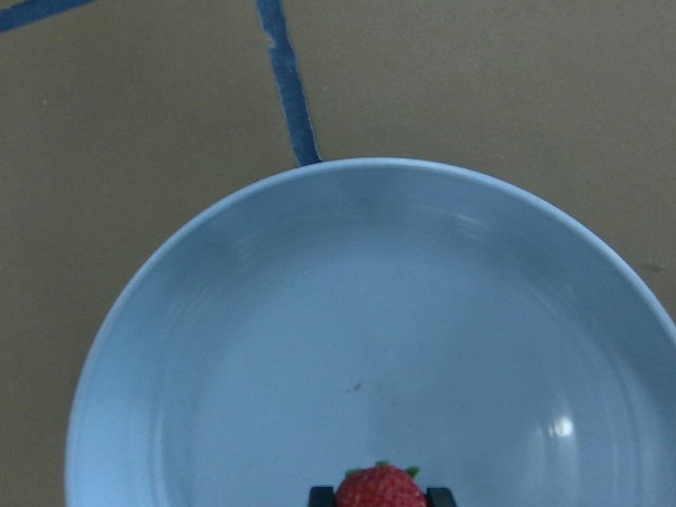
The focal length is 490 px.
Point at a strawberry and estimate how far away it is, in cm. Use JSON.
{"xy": [383, 485], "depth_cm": 13.2}
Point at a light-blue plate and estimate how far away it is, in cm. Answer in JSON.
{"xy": [357, 312], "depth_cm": 17.1}
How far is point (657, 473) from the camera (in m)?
0.154
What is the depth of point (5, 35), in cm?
19.9
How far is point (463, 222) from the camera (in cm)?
16.3
